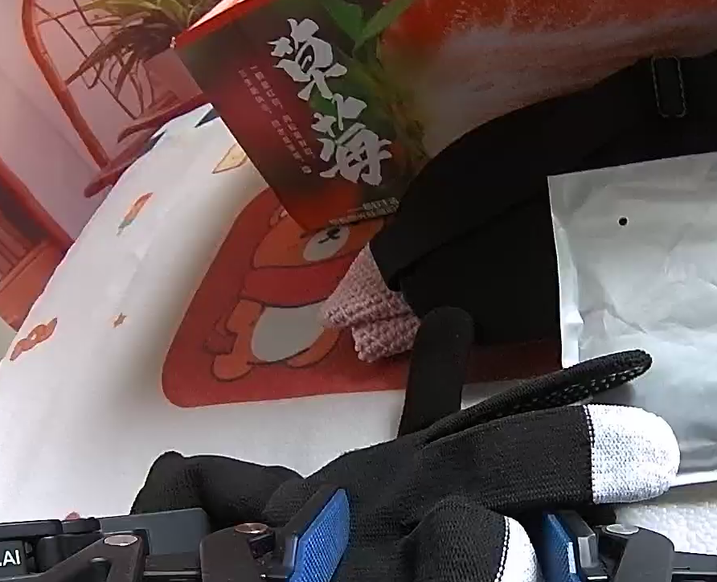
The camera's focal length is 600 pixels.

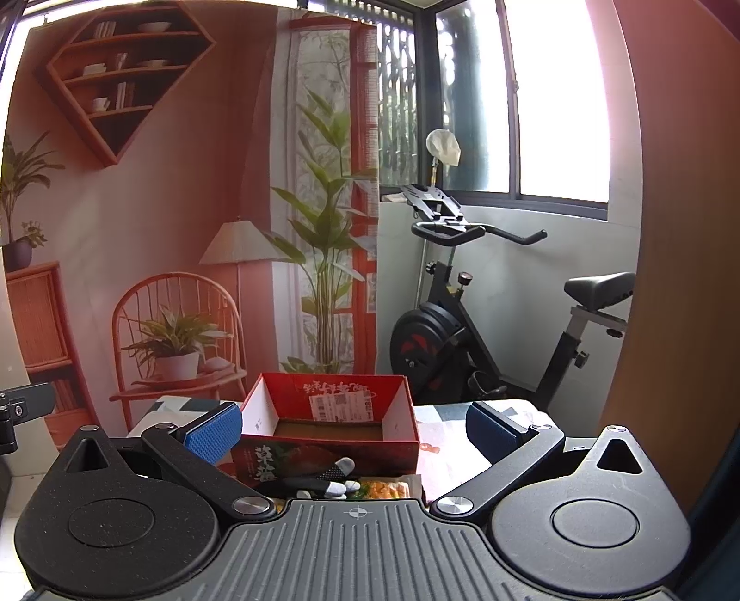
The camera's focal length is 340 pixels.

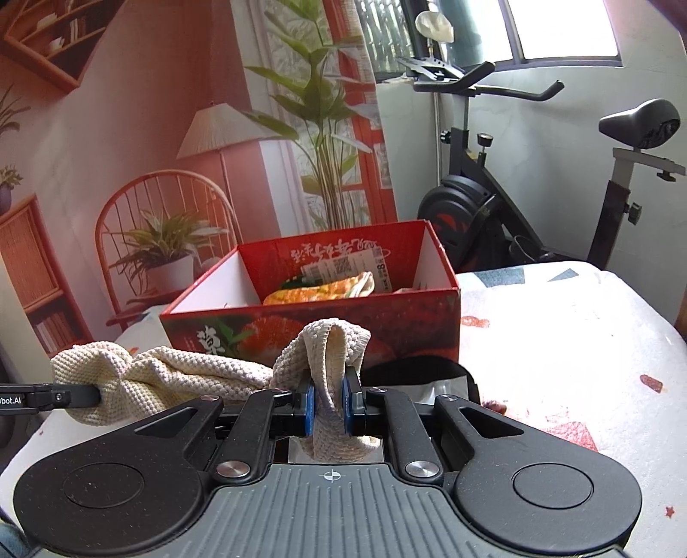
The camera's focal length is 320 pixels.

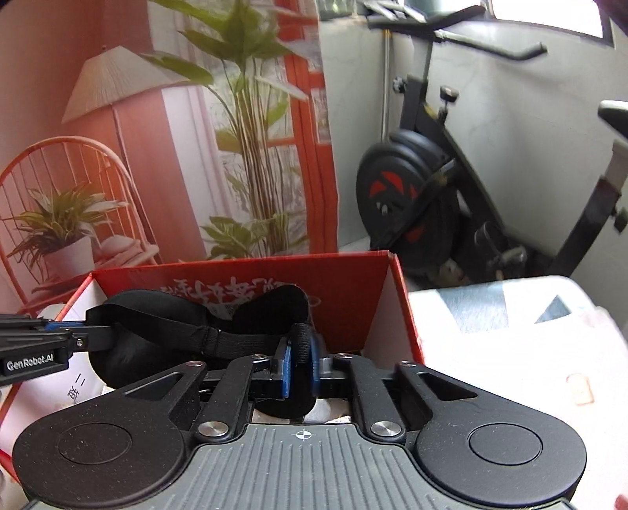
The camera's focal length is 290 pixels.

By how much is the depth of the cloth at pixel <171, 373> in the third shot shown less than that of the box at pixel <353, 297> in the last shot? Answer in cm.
4.8 cm.
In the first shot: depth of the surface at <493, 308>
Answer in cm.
20.1 cm.
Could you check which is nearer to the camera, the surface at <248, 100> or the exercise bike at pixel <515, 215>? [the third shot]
The surface at <248, 100>.
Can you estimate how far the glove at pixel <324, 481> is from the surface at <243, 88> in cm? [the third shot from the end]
104.3 cm.
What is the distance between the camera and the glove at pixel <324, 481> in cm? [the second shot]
45.8 cm.
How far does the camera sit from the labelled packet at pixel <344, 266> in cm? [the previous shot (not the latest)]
49.6 cm.
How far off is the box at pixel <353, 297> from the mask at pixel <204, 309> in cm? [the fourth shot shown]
13.6 cm.
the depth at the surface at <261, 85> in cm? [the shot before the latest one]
72.6 cm.
